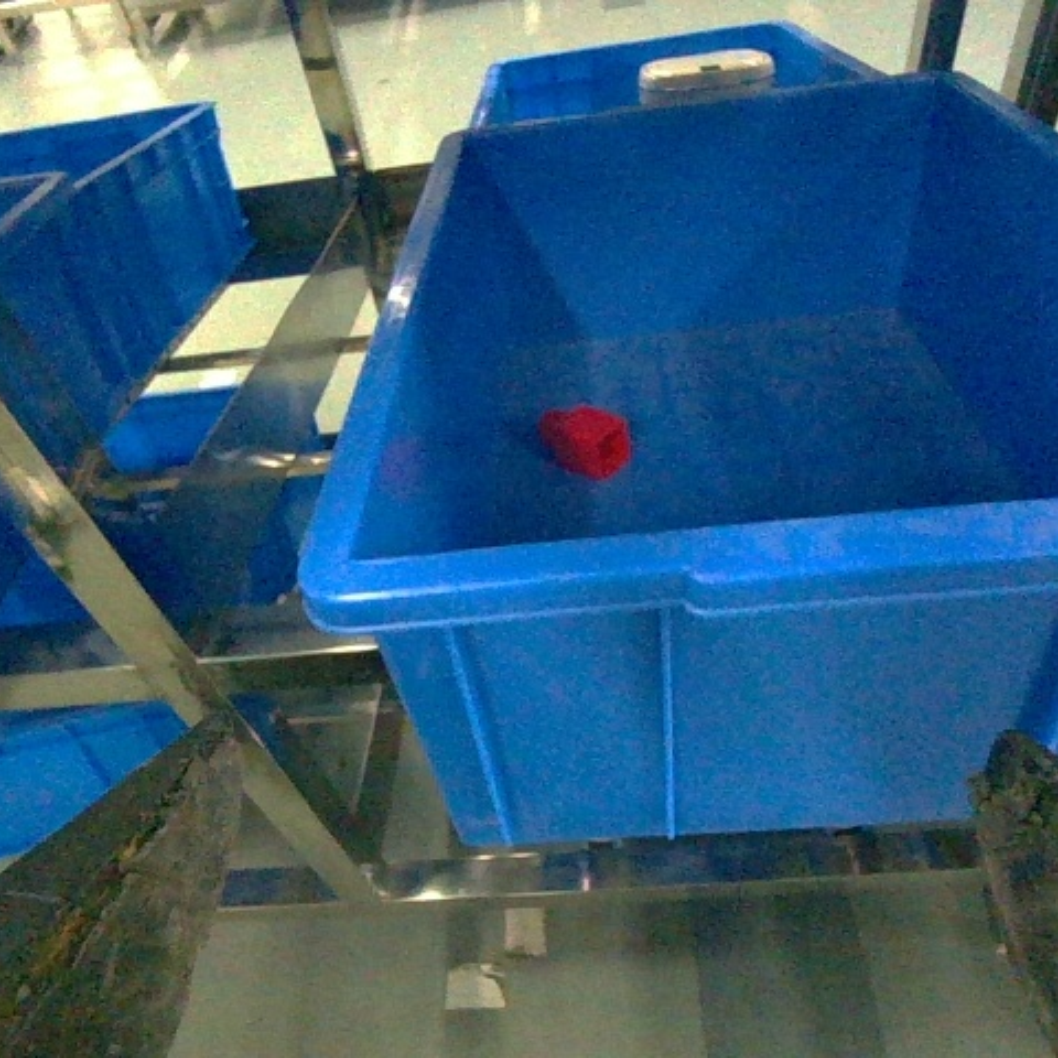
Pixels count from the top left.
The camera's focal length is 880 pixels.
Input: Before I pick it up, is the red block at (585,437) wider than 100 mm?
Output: No.
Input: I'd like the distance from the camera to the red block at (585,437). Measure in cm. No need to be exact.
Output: 56 cm.
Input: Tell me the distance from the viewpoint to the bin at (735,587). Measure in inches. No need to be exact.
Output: 10 in.
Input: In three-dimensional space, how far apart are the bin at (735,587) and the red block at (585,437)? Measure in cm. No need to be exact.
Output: 33 cm.
